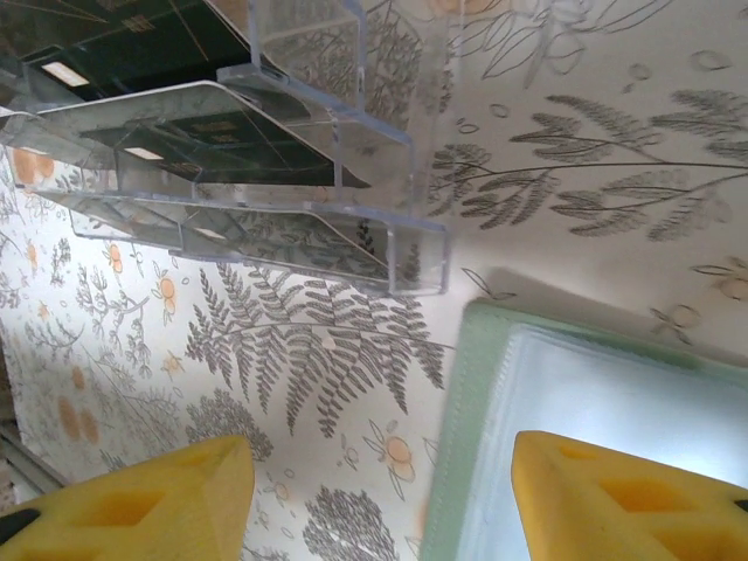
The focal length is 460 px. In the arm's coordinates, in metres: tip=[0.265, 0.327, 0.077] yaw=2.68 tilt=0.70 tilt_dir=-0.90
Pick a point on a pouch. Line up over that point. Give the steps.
Pouch: pixel (468, 387)
Spot straight below the gripper: (499, 369)
Offset right in the image: about -0.011 m
Offset up in the image: about -0.009 m
Image right, in the arm's axes = (cos(yaw), sin(yaw)) = (cos(2.68), sin(2.68)) = (-0.895, 0.445)
Image up, in the arm's axes = (-sin(yaw), cos(yaw)) = (-0.445, -0.895)
Move = offset right * image right + offset up * image up = -0.011 * (-0.895, 0.445) + (-0.009) * (-0.445, -0.895) = (0.014, 0.003) m
Goal = tip + move = (0.265, 0.327) + (0.014, 0.003) = (0.279, 0.330) m
Distance to move = sqrt(0.014^2 + 0.003^2) = 0.014 m
Lined up before moving (within 0.02 m)? 0.014 < 0.02, so yes
